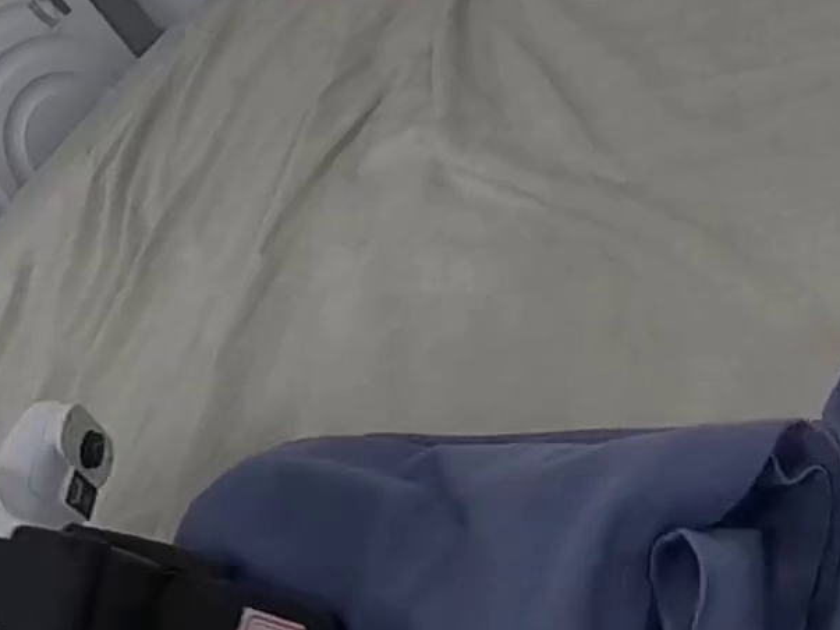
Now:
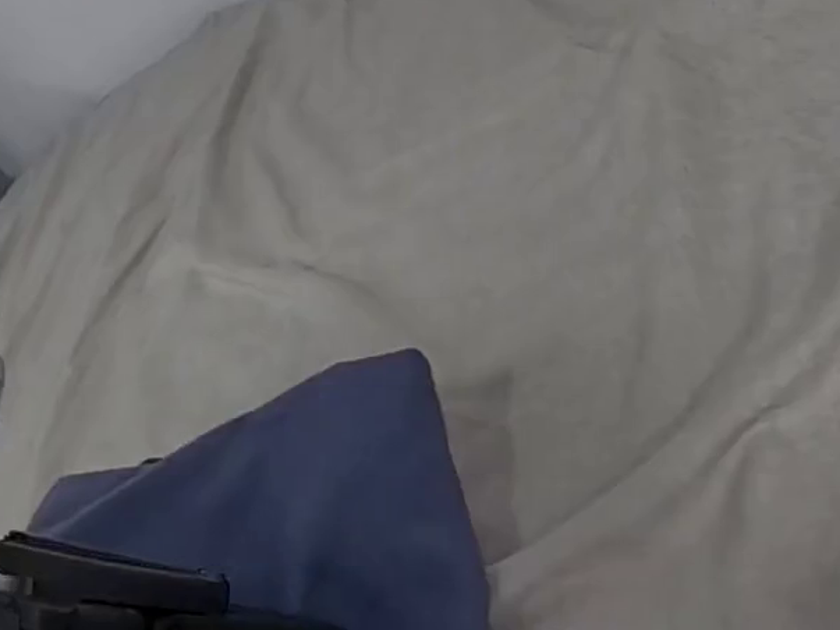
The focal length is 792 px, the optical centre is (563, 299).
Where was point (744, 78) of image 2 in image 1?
out of view
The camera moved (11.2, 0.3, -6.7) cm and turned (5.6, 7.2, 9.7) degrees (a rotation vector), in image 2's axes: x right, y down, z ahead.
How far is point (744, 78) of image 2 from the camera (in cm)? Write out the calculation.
In image 1: out of view, so can't triangulate
Estimated depth: about 32.4 cm
